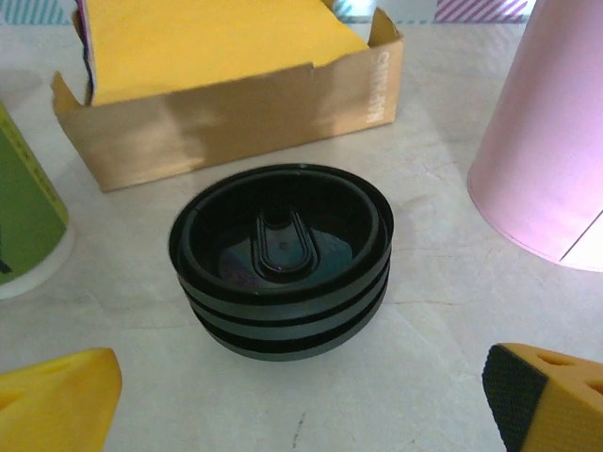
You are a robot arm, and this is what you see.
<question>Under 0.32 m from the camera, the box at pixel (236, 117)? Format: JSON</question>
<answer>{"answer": true}</answer>
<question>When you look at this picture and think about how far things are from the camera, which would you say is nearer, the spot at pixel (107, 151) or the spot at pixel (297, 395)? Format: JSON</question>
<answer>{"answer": "spot at pixel (297, 395)"}</answer>
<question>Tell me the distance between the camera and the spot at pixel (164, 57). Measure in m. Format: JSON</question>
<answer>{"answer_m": 0.275}</answer>
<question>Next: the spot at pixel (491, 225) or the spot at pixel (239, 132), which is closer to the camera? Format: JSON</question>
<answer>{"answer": "spot at pixel (491, 225)"}</answer>
